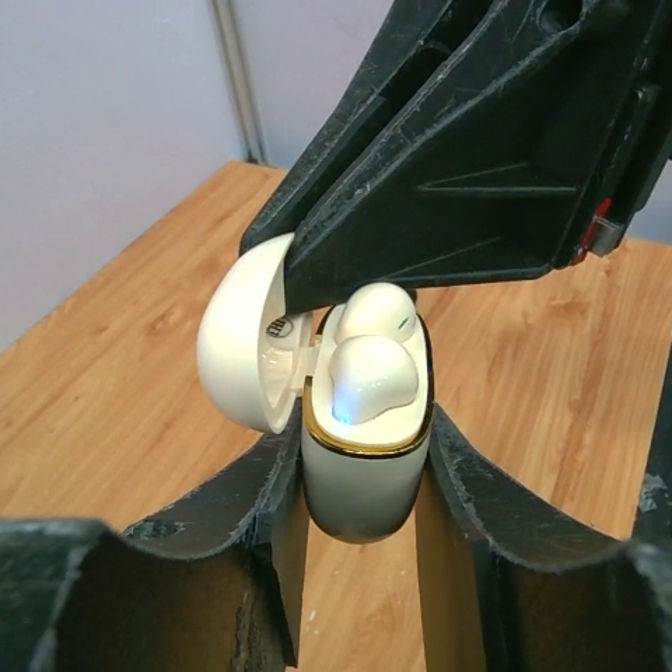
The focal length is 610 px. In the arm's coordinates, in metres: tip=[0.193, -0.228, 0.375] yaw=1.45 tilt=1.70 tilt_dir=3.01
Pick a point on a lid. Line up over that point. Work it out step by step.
Lid: at (244, 352)
Going straight down, the gripper lands at: (364, 412)
Offset right in the picture ≈ -0.016 m
Offset up in the picture ≈ -0.022 m (measured in the arm's xy plane; from this camera angle, the point appears above the landing spot)
Picture right, in the arm's axes = (cos(yaw), sin(yaw)) = (cos(1.45), sin(1.45)) = (0.121, 0.993)
Picture up, in the arm's axes = (-sin(yaw), cos(yaw)) = (-0.993, 0.121)
Move = offset right × picture right + offset up × picture up = -0.016 × (0.121, 0.993) + (-0.022) × (-0.993, 0.121) = (0.020, -0.019) m
Target = tip + move = (0.193, -0.228) + (0.020, -0.019) = (0.213, -0.247) m
Distance to move = √(0.020² + (-0.019)²) = 0.028 m
Lined up to begin with (within 0.02 m)? 0.028 ≥ 0.02, so no
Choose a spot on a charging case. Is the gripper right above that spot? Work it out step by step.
Charging case: at (360, 490)
Going straight down, the gripper lands at: (364, 412)
Offset right in the picture ≈ 0.003 m
Offset up in the picture ≈ -0.041 m
Picture right, in the arm's axes = (cos(yaw), sin(yaw)) = (cos(1.45), sin(1.45)) = (0.121, 0.993)
Picture up, in the arm's axes = (-sin(yaw), cos(yaw)) = (-0.993, 0.121)
Move = offset right × picture right + offset up × picture up = 0.003 × (0.121, 0.993) + (-0.041) × (-0.993, 0.121) = (0.041, -0.002) m
Target = tip + move = (0.193, -0.228) + (0.041, -0.002) = (0.234, -0.230) m
Distance to move = √(0.041² + (-0.002)²) = 0.041 m
Lined up (within 0.02 m)? 0.041 ≥ 0.02, so no
